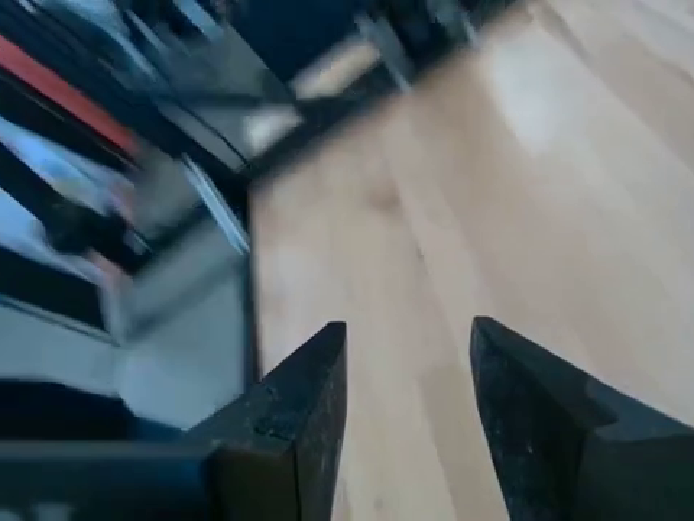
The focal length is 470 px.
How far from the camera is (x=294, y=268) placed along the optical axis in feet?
2.05

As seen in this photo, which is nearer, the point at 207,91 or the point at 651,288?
the point at 651,288

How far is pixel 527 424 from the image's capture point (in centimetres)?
7.7

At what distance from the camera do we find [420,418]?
0.41 meters

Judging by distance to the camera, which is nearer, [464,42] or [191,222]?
[464,42]

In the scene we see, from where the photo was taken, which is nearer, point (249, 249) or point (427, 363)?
point (427, 363)

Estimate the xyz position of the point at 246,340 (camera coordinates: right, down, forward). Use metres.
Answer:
(-0.127, 0.101, 0.609)

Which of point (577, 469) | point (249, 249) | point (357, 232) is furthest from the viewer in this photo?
point (249, 249)

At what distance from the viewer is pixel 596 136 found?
0.43 meters

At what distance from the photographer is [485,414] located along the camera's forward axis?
0.10m

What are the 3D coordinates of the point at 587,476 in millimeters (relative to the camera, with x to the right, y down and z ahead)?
(31, 28, 60)

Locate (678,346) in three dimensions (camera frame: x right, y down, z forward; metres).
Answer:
(0.229, 0.059, 0.318)

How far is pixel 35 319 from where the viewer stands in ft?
8.19

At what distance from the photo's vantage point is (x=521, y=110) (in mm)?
505

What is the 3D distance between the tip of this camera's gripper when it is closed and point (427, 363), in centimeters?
34.1

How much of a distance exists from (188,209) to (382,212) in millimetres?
406

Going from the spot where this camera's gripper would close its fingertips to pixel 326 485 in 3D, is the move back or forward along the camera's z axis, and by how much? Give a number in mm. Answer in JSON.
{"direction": "back", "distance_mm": 32}

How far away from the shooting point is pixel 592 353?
13.80 inches

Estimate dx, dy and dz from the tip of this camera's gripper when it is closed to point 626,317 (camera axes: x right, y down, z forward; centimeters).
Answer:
(19.4, 2.4, 23.8)

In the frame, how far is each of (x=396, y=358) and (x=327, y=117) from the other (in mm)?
403

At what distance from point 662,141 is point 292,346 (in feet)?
1.38

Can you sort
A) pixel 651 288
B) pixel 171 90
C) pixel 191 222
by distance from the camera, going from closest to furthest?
pixel 651 288, pixel 171 90, pixel 191 222

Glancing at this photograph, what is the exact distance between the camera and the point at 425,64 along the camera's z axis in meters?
0.65

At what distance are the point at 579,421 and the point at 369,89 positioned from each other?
2.179 ft

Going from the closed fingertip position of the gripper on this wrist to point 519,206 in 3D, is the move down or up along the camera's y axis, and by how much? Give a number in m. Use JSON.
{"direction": "up", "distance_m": 0.071}

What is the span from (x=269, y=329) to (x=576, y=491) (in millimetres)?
551
